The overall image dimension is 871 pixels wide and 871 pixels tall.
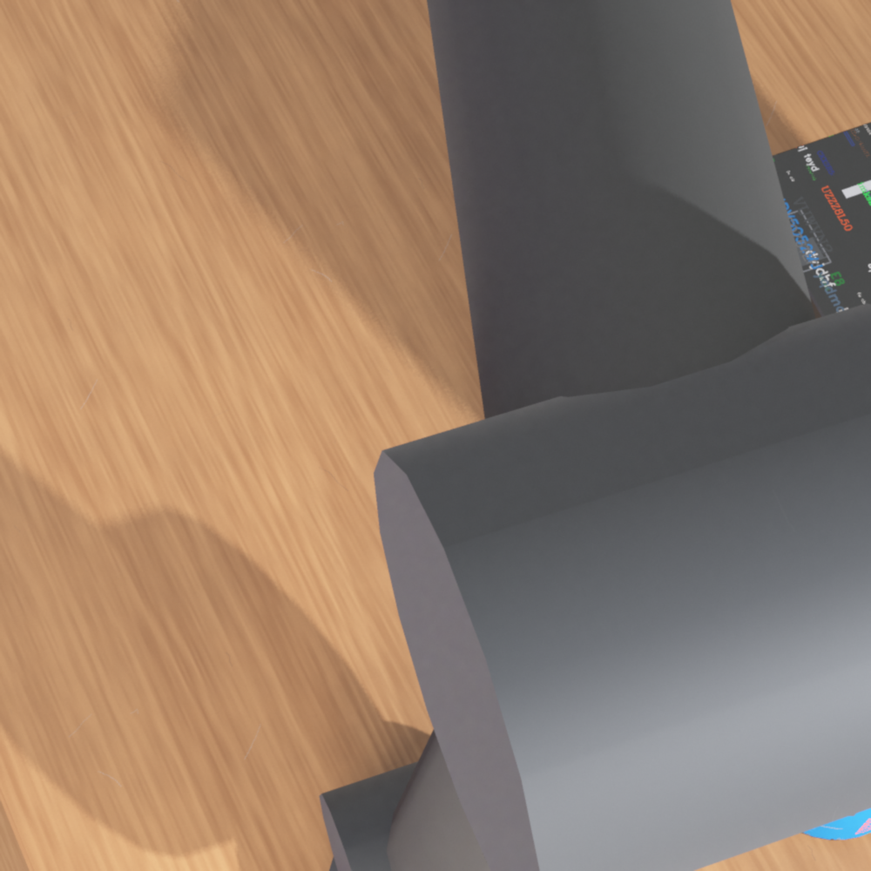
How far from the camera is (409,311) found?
922mm

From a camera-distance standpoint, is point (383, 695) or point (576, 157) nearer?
point (576, 157)

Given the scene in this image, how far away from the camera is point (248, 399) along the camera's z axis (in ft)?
2.95

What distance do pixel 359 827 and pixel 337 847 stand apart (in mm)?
30

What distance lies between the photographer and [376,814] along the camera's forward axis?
26.85 inches

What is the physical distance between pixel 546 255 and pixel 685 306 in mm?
28

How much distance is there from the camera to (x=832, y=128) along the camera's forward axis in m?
0.98

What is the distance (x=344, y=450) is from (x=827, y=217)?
25.7 centimetres

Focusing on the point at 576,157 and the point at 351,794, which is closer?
the point at 576,157

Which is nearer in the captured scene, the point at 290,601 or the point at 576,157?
the point at 576,157

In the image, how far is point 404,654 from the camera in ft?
2.78

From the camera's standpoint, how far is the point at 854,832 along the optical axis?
802 millimetres

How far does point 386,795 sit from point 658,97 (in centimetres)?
39.7

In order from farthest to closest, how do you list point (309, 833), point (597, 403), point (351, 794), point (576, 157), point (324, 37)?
1. point (324, 37)
2. point (309, 833)
3. point (351, 794)
4. point (576, 157)
5. point (597, 403)

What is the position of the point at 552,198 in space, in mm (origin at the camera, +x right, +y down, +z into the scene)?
(20, -42, 337)

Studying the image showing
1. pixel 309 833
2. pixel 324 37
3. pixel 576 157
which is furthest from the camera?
pixel 324 37

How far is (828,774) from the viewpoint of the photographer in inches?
11.41

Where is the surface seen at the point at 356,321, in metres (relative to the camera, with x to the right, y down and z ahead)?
(-0.038, -0.054, 0.919)

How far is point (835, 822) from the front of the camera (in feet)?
2.59

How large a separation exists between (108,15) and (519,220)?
702 mm

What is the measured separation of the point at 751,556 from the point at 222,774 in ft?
1.87

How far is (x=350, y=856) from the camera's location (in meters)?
0.67

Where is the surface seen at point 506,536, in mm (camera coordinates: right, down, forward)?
(10, 15, 281)
